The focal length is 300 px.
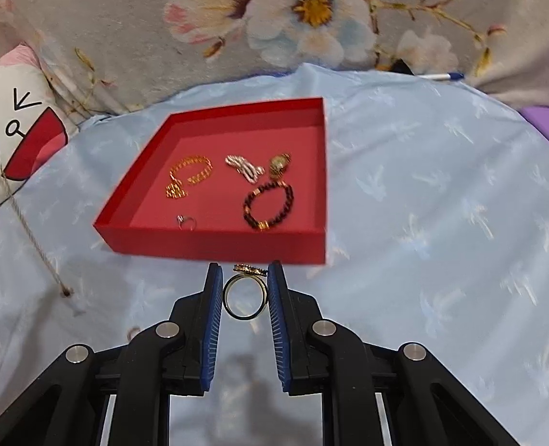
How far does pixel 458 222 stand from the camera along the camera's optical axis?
27.1cm

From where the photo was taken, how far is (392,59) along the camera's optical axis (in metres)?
0.47

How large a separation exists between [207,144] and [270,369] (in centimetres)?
34.2

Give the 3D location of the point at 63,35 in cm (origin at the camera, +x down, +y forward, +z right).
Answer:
(-38.7, 41.2, -43.5)

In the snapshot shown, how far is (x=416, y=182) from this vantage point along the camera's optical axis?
32.2 cm

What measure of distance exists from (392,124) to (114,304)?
413mm

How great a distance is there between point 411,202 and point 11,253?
1.869ft

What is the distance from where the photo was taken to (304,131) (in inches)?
16.44

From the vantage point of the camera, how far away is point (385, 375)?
70mm

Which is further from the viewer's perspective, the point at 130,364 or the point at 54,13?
the point at 54,13

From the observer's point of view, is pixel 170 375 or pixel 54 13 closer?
pixel 170 375

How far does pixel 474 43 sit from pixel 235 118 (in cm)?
46.5

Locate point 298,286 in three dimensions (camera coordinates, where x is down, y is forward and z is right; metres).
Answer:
(0.056, 0.258, 0.021)

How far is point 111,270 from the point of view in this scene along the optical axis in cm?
29.6

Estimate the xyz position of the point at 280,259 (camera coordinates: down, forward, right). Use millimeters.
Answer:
(33, 267, 6)

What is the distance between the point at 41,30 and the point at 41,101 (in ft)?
0.56

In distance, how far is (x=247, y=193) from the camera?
0.35 metres

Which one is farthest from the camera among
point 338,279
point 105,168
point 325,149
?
point 105,168

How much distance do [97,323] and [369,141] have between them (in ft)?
1.28

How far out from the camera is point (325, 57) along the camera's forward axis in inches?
18.81

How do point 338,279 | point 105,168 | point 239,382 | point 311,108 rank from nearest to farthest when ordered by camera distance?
point 239,382 → point 338,279 → point 311,108 → point 105,168

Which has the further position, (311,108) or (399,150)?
(311,108)

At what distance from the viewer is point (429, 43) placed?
1.344 feet
